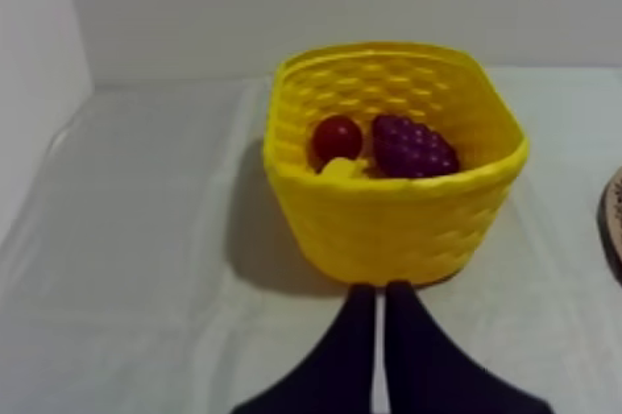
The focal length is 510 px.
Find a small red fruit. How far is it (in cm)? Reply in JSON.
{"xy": [336, 141], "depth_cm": 49.5}
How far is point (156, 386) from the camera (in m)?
0.318
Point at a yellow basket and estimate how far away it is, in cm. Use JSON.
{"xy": [385, 228], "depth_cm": 32.9}
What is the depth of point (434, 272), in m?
0.373
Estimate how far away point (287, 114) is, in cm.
45.8
